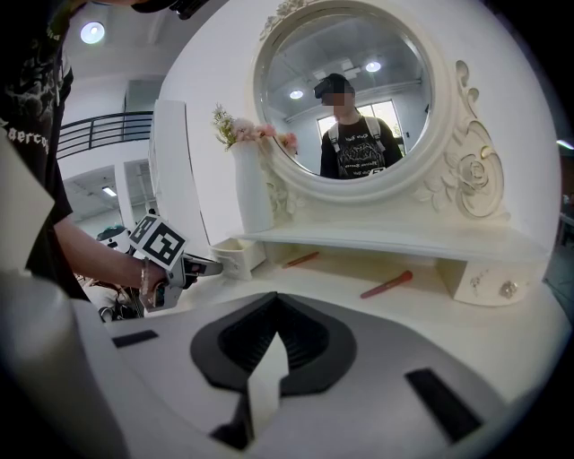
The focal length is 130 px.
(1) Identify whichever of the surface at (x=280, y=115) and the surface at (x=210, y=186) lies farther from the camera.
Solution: the surface at (x=280, y=115)
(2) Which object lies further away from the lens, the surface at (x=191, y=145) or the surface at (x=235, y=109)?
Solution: the surface at (x=191, y=145)
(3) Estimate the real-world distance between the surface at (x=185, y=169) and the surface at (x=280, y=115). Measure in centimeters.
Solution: around 379.3cm
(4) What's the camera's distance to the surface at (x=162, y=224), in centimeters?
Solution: around 17.3cm
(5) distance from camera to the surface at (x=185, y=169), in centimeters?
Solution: around 81.3cm
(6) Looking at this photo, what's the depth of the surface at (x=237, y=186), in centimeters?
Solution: around 33.6cm
